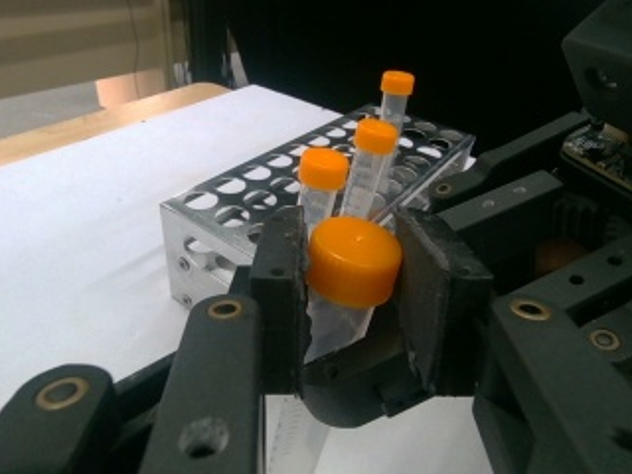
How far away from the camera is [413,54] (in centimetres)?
105.9

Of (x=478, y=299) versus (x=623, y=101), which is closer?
(x=478, y=299)

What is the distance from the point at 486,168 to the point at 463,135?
0.233 metres

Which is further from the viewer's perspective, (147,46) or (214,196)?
(147,46)

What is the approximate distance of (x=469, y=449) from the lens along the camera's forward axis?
8.59 inches

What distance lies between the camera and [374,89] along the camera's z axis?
1180mm

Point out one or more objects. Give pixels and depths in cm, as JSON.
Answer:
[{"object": "smooth orange screw cap", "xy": [356, 263], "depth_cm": 9.5}]

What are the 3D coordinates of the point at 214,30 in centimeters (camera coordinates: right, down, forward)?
(-34.1, -69.2, 141.6)

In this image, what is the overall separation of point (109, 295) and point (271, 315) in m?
0.233

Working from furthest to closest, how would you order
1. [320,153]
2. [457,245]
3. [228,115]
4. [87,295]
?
[228,115]
[87,295]
[320,153]
[457,245]

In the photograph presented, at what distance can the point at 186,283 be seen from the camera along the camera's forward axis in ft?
0.844

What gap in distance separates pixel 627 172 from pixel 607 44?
0.111 feet

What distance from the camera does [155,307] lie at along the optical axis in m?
0.269

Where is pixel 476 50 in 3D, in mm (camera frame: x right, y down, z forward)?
(359, -417, 961)

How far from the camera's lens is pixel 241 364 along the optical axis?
2.30 inches

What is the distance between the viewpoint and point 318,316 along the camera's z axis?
0.330 feet

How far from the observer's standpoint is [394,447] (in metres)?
0.216

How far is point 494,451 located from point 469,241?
75 millimetres
